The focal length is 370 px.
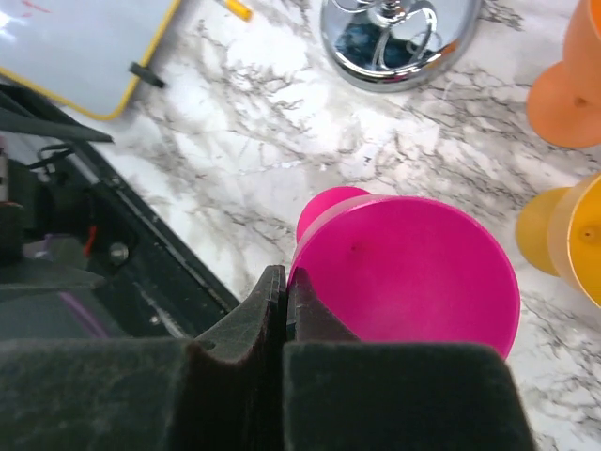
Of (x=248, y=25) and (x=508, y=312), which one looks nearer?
(x=508, y=312)

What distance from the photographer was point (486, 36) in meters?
0.325

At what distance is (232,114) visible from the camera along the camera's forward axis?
0.422m

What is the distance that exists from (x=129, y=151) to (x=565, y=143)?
0.482 metres

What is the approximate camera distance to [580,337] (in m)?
0.301

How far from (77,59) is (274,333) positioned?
1.536ft

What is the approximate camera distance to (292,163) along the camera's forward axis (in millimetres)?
395

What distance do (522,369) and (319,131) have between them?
11.47 inches

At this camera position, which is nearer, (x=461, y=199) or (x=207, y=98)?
(x=461, y=199)

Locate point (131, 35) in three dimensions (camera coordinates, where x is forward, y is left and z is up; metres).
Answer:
(0.421, 0.198, 0.223)

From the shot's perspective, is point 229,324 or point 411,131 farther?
point 411,131

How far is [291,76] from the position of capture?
39.5 cm

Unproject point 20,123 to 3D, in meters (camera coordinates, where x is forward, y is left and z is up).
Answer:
(0.199, 0.155, 0.057)

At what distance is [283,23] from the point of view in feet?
1.305

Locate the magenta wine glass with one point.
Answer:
[413, 272]

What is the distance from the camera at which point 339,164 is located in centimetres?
37.6

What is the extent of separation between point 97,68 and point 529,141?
0.463 metres

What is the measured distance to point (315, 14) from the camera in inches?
15.14
